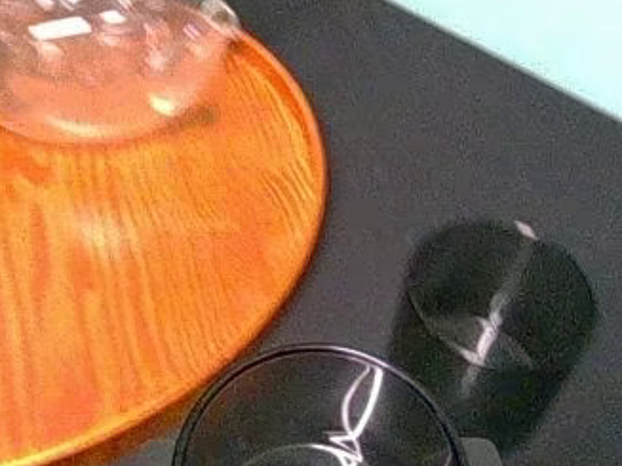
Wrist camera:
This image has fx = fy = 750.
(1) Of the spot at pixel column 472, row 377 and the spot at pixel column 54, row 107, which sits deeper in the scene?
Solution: The spot at pixel column 54, row 107 is farther.
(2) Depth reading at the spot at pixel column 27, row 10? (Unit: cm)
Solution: About 33.0 cm.
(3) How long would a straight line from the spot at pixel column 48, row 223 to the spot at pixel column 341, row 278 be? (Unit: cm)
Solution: approx 13.6 cm
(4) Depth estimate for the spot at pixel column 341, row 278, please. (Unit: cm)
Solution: The depth is 33.1 cm.
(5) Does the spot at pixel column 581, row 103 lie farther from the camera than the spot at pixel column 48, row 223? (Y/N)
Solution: Y
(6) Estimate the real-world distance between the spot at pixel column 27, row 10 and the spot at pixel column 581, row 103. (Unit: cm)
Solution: Best guess: 29.8 cm.
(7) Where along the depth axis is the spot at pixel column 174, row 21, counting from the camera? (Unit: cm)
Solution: The spot at pixel column 174, row 21 sits about 33.9 cm away.
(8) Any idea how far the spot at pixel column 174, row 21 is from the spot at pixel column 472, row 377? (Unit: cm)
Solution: I get 20.6 cm.
